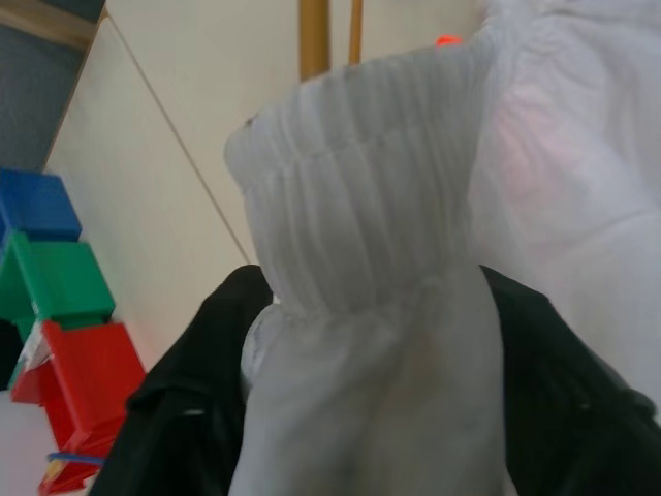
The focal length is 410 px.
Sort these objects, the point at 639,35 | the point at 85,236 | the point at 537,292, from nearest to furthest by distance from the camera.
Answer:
the point at 537,292 → the point at 639,35 → the point at 85,236

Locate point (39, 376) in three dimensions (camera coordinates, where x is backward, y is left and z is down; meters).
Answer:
(-0.447, 0.324, 0.141)

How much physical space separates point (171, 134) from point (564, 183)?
346mm

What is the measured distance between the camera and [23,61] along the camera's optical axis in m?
0.556

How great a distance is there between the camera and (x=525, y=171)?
0.582 ft

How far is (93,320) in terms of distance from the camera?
45.5 centimetres

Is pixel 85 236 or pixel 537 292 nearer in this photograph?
pixel 537 292

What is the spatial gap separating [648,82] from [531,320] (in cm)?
14.4

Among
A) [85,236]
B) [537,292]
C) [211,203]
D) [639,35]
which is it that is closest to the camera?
[537,292]

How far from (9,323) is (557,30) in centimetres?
67.0

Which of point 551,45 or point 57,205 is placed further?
point 57,205

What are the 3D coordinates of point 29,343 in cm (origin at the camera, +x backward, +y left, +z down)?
(-41.8, 31.4, 9.7)

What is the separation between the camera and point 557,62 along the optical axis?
16.7cm

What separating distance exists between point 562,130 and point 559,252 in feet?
0.169

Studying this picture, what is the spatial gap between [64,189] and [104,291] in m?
0.181

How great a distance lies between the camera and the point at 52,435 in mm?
513

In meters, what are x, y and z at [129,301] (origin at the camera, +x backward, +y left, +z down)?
(-0.454, 0.226, 0.057)

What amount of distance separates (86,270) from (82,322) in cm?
7.1

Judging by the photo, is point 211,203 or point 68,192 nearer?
point 211,203

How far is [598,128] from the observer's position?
161mm

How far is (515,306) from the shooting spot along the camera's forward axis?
6.9cm

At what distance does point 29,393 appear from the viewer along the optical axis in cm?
46.4

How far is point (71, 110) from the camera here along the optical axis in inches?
21.07
